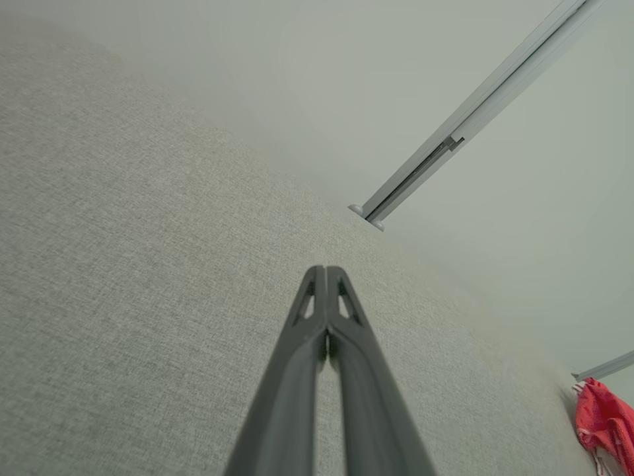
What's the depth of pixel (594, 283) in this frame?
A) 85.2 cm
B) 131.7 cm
A) 85.2 cm
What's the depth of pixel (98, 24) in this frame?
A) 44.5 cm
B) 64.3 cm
B) 64.3 cm
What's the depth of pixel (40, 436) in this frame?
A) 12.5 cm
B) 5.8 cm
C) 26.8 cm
A) 12.5 cm
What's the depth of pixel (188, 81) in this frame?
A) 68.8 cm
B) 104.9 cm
A) 68.8 cm
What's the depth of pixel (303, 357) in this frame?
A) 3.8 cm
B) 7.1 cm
B) 7.1 cm
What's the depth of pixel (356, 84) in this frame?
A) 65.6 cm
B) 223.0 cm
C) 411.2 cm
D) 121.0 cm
A) 65.6 cm
